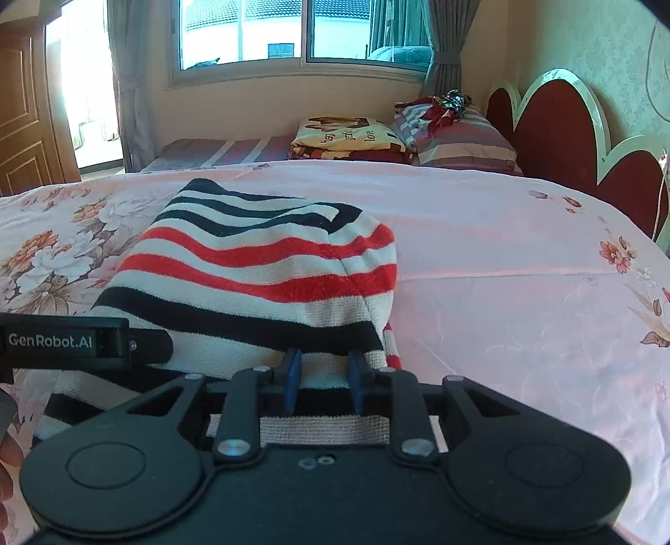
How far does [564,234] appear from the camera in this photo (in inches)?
12.78

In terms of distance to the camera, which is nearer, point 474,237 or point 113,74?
point 474,237

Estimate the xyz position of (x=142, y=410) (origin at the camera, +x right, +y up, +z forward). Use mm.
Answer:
(-51, -34, 69)

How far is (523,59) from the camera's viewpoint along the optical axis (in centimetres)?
112.0

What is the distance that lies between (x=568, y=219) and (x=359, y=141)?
3.119 feet

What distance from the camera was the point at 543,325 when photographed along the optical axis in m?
0.214

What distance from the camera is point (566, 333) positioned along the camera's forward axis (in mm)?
206

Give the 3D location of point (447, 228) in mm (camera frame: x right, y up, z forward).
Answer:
(129, 61, 319)

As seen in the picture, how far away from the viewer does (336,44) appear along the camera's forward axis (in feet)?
5.418

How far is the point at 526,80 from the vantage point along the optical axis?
114.7 cm

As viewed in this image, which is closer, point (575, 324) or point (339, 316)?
point (339, 316)

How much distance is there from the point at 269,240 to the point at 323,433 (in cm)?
14.2

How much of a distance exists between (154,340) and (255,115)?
71.14 inches

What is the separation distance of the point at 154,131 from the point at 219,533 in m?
2.172

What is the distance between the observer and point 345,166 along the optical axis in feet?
1.460

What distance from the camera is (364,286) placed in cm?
18.5

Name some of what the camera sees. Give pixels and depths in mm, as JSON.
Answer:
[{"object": "red headboard", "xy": [557, 134], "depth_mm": 942}]

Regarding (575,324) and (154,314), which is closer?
(154,314)
